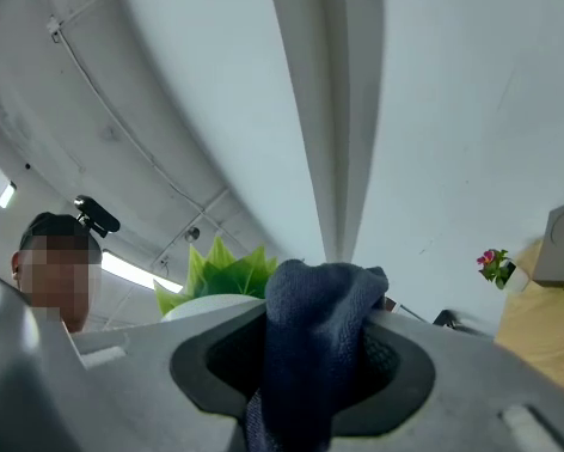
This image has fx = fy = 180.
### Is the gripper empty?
No, the gripper is holding a dark blue cloth.

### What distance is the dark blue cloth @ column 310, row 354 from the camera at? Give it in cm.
8.3 centimeters

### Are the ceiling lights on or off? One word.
On

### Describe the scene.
A gripper holds a piece of dark blue cloth in a room with pale walls and lit ceiling lights. A person wearing a dark cap with a device mounted on the head is at the left, with a spiky green plant nearby. On the right, a small potted plant with a pinkish-red flower sits by a grey object on a tan surface.

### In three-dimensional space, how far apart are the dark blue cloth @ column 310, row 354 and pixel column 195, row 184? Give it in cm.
236.3 centimeters

